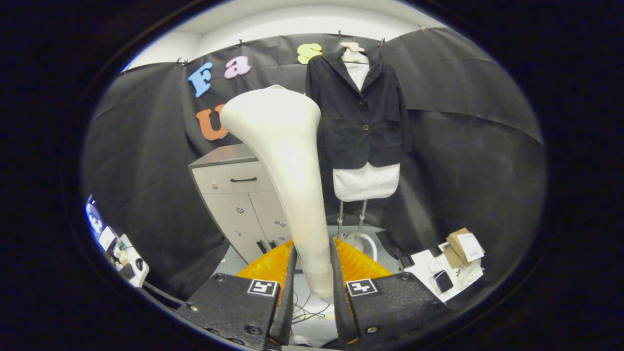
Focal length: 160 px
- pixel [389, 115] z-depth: 575 mm
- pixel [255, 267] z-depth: 86 mm
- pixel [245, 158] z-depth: 502 mm
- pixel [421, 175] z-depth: 875 mm
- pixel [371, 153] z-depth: 628 mm
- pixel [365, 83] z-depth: 514 mm
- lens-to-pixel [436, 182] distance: 741 mm
